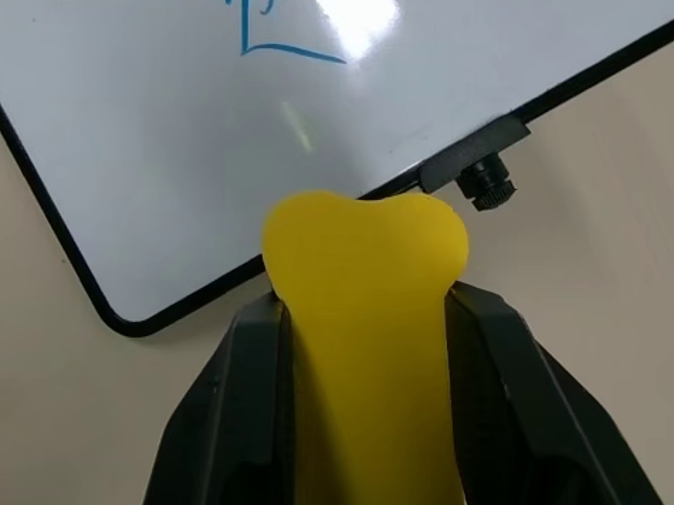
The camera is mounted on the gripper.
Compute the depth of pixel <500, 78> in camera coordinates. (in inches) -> Somewhere near 6.5 inches.
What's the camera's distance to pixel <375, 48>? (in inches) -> Roughly 6.6 inches from the viewpoint.
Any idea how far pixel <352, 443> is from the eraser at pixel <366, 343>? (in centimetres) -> Around 1.5 centimetres.
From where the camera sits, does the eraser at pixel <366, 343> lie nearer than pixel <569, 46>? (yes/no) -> yes
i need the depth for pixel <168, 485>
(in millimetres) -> I'd estimate 60 millimetres.
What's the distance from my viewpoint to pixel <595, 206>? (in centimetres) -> The camera is 25.7 centimetres from pixel <595, 206>.
